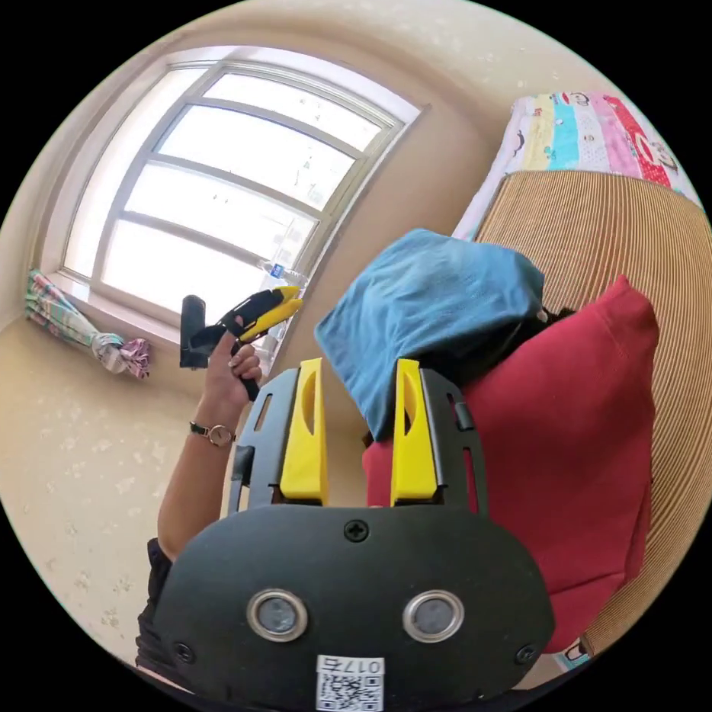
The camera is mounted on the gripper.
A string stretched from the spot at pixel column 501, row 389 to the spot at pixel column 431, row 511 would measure 0.127 metres.
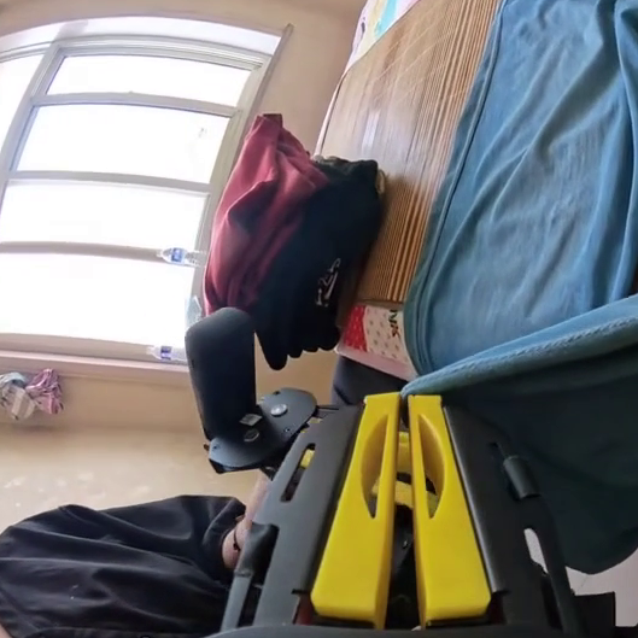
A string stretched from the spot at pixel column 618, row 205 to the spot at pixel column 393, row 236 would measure 0.343 metres.
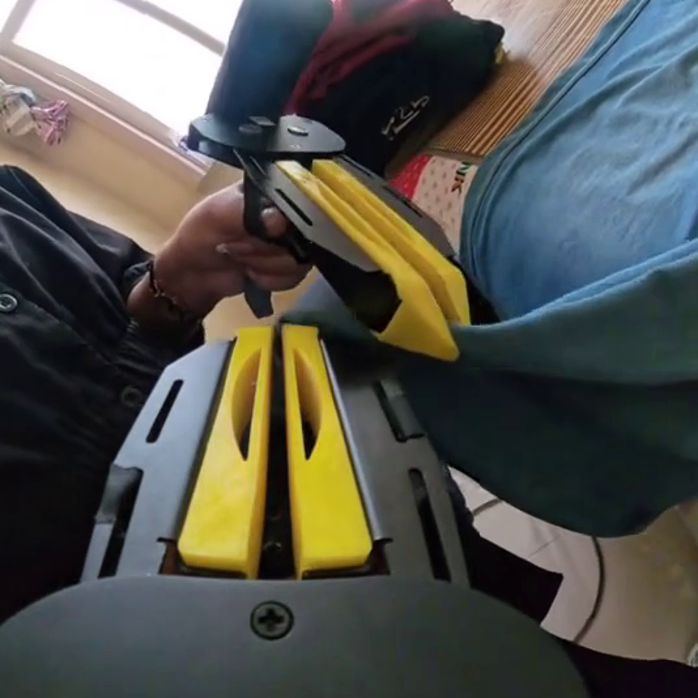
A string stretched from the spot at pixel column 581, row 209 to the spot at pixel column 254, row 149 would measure 0.240 metres.
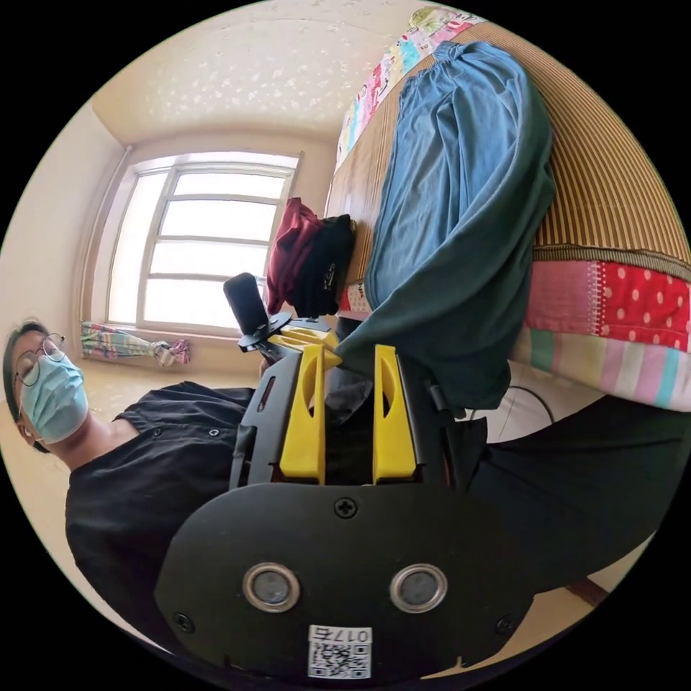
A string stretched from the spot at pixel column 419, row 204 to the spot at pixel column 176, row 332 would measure 2.080 metres.
